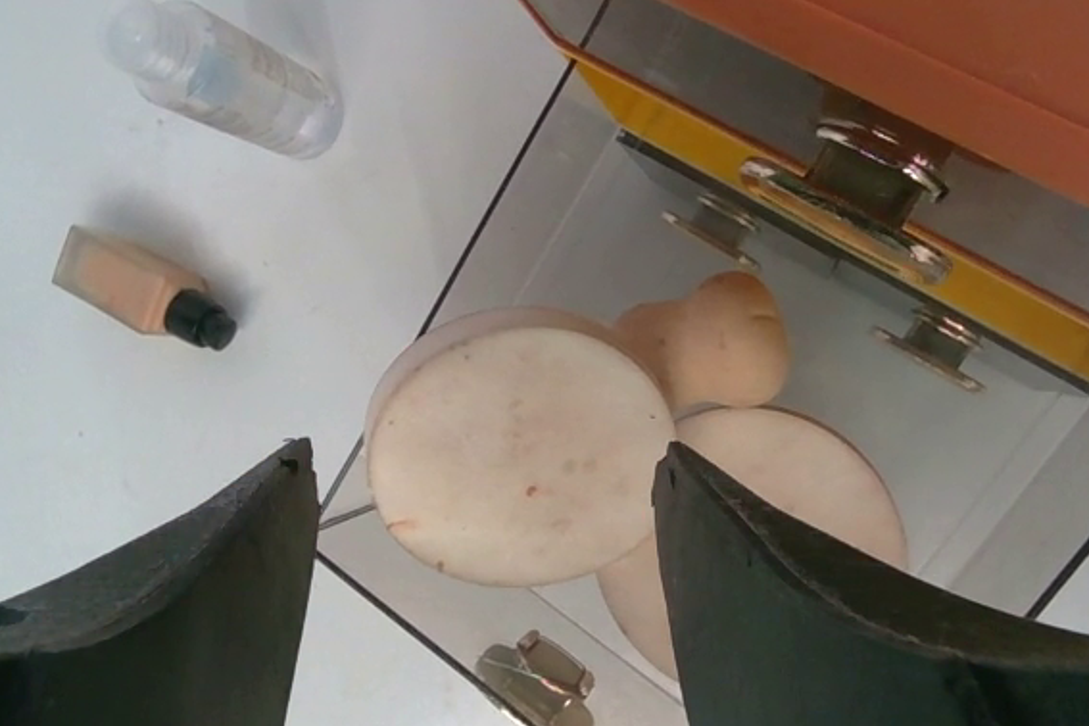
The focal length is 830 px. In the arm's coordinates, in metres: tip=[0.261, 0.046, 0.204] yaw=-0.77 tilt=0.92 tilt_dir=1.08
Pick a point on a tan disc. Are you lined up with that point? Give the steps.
Tan disc: at (519, 427)
Where the gripper would land if it went straight down: (585, 420)
Gap right in the image ≈ -0.016 m
Gap up in the image ≈ -0.002 m
Image right, in the arm's axes = (cos(yaw), sin(yaw)) = (cos(-0.77), sin(-0.77)) = (0.718, -0.696)
Image up, in the arm's axes = (-sin(yaw), cos(yaw)) = (0.696, 0.718)
Move = gap right * image right + gap up * image up = -0.016 * (0.718, -0.696) + (-0.002) * (0.696, 0.718) = (-0.013, 0.010) m
New position = tip + move = (0.261, 0.046) + (-0.013, 0.010) = (0.248, 0.056) m
Distance to move = sqrt((-0.013)^2 + 0.010^2) = 0.016 m
Lined up (within 0.02 m)? 0.016 < 0.02, so yes
